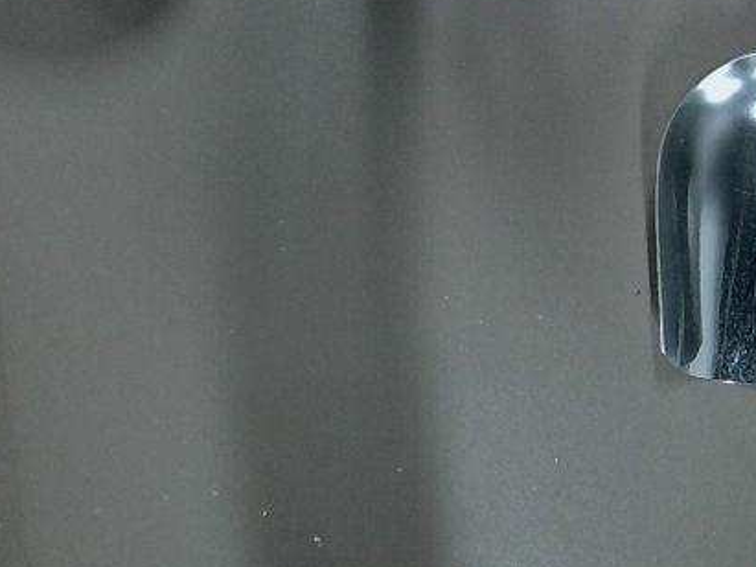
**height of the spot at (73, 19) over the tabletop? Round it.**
roughly 0 inches

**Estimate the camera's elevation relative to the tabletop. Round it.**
roughly 15 inches

